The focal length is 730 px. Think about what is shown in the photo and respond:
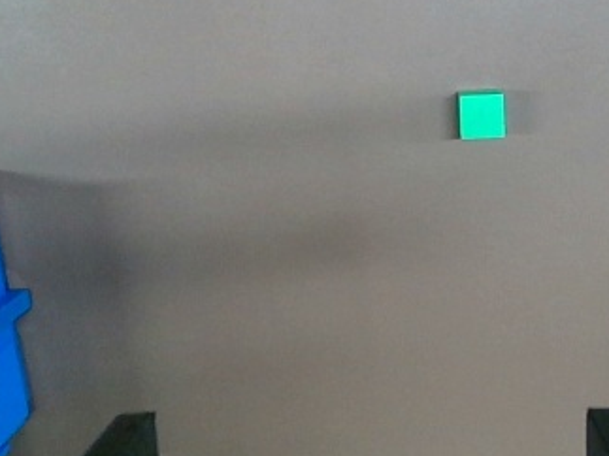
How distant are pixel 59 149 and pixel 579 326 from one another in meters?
0.48

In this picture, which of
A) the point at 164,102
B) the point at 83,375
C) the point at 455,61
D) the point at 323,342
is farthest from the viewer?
the point at 83,375

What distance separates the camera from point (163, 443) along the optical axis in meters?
0.74

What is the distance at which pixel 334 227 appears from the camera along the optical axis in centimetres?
64.2

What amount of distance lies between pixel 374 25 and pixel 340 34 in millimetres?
29

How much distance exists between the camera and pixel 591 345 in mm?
634

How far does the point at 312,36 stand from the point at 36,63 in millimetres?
235

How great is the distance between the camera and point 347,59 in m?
0.59

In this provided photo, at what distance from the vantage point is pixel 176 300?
691mm

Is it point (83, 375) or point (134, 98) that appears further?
point (83, 375)

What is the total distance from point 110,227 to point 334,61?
0.25 meters

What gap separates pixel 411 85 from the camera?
0.59m

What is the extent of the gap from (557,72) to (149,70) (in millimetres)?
339

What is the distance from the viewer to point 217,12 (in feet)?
1.97

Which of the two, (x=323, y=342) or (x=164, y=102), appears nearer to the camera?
(x=164, y=102)

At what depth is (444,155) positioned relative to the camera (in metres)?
0.60

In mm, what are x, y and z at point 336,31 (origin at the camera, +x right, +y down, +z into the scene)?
(26, -161, 589)

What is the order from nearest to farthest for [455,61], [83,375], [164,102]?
1. [455,61]
2. [164,102]
3. [83,375]

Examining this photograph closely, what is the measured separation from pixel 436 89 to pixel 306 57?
0.11 metres

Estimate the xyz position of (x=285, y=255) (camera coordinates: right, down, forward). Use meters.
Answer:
(-0.015, 0.023, 0.658)

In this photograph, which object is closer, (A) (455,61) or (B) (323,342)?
(A) (455,61)

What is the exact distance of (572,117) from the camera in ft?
1.89

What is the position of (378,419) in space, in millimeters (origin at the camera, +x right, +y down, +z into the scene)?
(70, 176, 693)
